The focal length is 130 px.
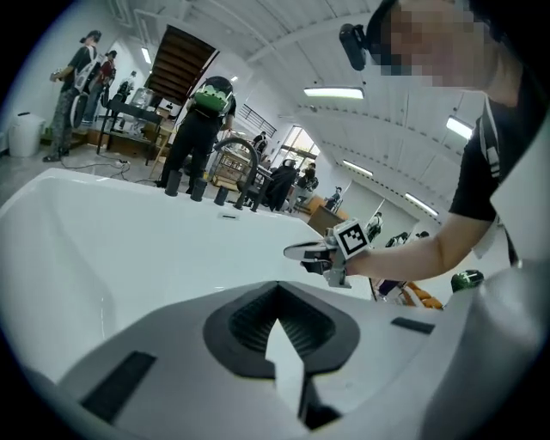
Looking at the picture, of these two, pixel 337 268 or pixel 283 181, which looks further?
pixel 283 181

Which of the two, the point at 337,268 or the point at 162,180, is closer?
the point at 337,268

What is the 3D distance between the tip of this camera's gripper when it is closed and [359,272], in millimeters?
252

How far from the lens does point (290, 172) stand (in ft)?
5.74

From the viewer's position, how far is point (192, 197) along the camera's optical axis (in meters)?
0.44

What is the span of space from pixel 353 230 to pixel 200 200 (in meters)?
0.51

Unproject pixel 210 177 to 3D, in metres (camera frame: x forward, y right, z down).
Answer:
(2.522, -1.383, -0.858)

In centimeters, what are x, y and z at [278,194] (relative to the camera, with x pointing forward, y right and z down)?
(173.0, 3.5, -31.3)

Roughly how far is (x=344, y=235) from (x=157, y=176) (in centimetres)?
234.2

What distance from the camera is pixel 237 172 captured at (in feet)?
9.19

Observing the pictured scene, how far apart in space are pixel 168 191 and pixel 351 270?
1.958ft

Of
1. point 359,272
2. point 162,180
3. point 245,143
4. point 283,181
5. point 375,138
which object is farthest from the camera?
point 375,138

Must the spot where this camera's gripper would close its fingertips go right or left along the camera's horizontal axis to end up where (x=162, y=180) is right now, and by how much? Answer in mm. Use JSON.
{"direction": "left", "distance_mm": 1244}

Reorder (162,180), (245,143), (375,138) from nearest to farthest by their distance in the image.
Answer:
(245,143) → (162,180) → (375,138)

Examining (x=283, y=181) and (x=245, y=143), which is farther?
(x=283, y=181)

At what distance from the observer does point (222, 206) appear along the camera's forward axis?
526 millimetres

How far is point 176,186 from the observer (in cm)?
38.4

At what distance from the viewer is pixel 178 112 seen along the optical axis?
6.815ft

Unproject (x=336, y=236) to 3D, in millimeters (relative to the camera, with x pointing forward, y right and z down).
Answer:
(261, 128, 40)

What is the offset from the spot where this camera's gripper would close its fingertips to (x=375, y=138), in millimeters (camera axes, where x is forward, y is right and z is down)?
(2238, 2327, -1926)

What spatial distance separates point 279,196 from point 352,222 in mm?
1511

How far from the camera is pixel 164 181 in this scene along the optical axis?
1.13 metres

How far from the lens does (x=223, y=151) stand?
7.431 ft

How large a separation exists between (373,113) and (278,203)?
98.77 inches

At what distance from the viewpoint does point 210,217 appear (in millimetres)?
495

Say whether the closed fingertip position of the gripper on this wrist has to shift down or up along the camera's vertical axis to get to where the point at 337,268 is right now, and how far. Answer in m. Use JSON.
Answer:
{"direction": "down", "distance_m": 0.061}

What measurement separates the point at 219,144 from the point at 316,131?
4435mm
